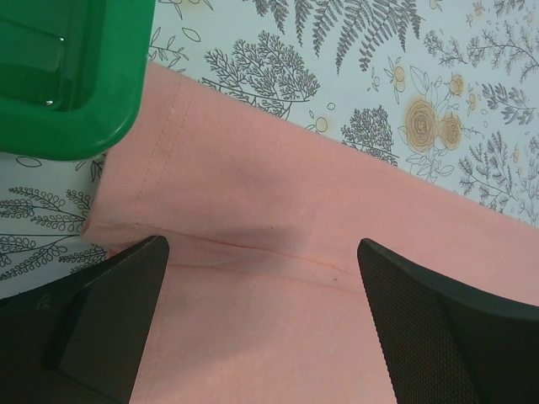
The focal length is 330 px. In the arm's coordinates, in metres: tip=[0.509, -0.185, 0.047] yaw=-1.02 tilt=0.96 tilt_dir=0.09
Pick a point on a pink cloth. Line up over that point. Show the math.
Pink cloth: at (263, 205)
Spot straight below the gripper: (232, 237)
Gap right in the picture: about 0.016 m
Gap up in the picture: about 0.016 m
Picture right, in the arm's axes = (cos(yaw), sin(yaw)) = (cos(-1.02), sin(-1.02)) = (0.523, -0.852)
Picture up, in the arm's axes = (-sin(yaw), cos(yaw)) = (0.852, 0.523)
Move = gap right * picture right + gap up * picture up = 0.016 * (0.523, -0.852) + 0.016 * (0.852, 0.523) = (0.022, -0.005) m
New position = tip + move = (0.509, -0.185) + (0.022, -0.005) = (0.531, -0.190) m
Distance to move = sqrt(0.022^2 + (-0.005)^2) = 0.023 m
Already lined up (within 0.02 m)? 0.023 >= 0.02, so no
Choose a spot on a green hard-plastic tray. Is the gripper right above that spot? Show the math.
Green hard-plastic tray: at (73, 54)
Spot straight below the gripper: (232, 237)
Gap right in the picture: about -0.071 m
Gap up in the picture: about 0.078 m
Picture right, in the arm's axes = (cos(yaw), sin(yaw)) = (cos(-1.02), sin(-1.02)) = (0.523, -0.852)
Picture up, in the arm's axes = (-sin(yaw), cos(yaw)) = (0.852, 0.523)
Move = gap right * picture right + gap up * picture up = -0.071 * (0.523, -0.852) + 0.078 * (0.852, 0.523) = (0.029, 0.101) m
New position = tip + move = (0.509, -0.185) + (0.029, 0.101) = (0.538, -0.084) m
Distance to move = sqrt(0.029^2 + 0.101^2) = 0.105 m
Lined up (within 0.02 m)? 0.105 >= 0.02, so no
